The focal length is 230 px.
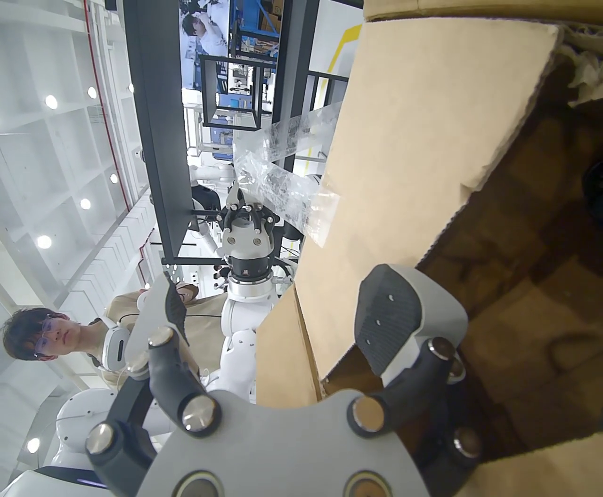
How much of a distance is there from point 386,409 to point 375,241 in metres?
0.089

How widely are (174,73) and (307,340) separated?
78.0cm

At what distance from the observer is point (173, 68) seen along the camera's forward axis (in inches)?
23.30

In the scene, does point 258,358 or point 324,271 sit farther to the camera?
point 258,358

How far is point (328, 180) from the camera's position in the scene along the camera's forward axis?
185 millimetres

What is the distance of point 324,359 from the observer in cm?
19.5

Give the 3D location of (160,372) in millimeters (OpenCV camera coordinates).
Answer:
(-40, 37, 66)

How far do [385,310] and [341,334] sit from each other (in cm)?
9.1

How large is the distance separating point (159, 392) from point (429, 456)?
8.0 centimetres

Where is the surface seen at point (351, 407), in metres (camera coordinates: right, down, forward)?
(0.013, 0.039, 0.056)

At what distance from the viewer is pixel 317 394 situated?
0.194 metres

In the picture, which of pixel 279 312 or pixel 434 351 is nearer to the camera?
pixel 434 351

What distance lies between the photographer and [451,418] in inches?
2.65

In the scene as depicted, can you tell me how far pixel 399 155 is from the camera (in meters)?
0.108

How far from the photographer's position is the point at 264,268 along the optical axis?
34.6 centimetres

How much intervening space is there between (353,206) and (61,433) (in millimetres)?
621

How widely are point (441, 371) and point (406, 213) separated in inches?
2.67

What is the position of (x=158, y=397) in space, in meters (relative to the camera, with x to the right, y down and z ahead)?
(-0.038, 0.042, 0.062)

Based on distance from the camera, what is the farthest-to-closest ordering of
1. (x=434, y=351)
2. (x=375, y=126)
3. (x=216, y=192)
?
1. (x=216, y=192)
2. (x=375, y=126)
3. (x=434, y=351)

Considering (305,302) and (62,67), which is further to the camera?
(62,67)

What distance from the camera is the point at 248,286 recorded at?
1.126 ft

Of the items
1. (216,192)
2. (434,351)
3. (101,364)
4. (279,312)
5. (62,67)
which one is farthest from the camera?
(62,67)

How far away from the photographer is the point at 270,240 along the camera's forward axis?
330 millimetres
